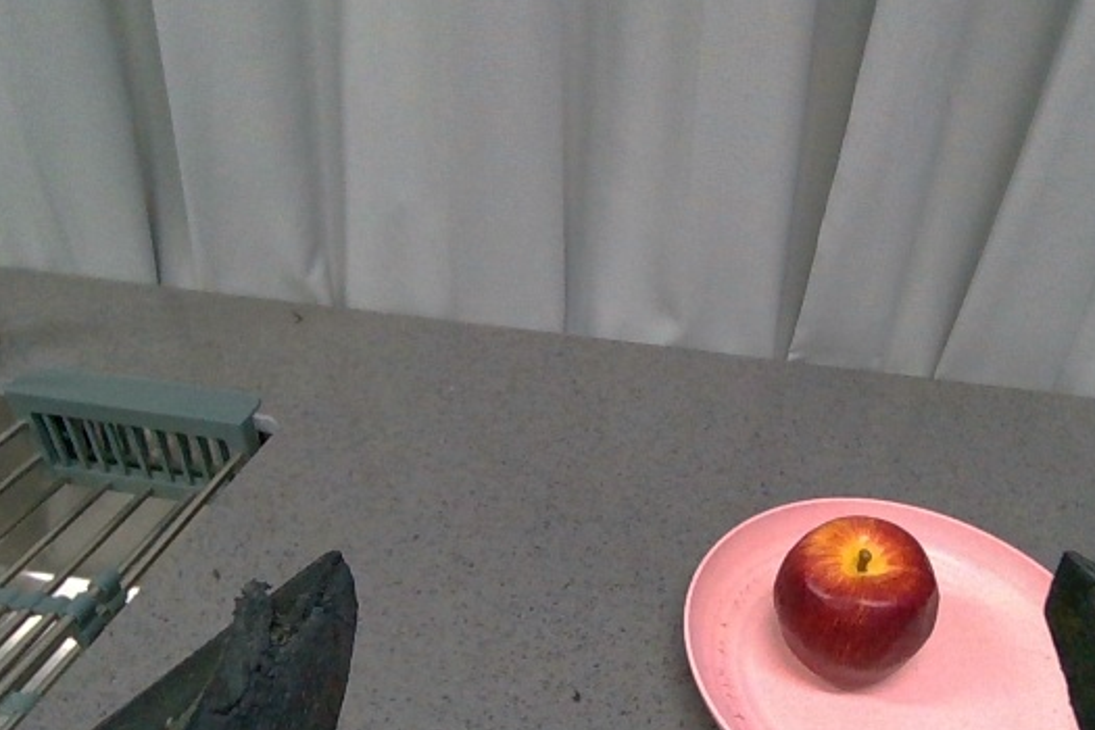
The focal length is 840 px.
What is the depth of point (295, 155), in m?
0.725
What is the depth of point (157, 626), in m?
0.458
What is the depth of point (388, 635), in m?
0.456
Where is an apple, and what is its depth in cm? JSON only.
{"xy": [856, 582], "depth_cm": 40.1}
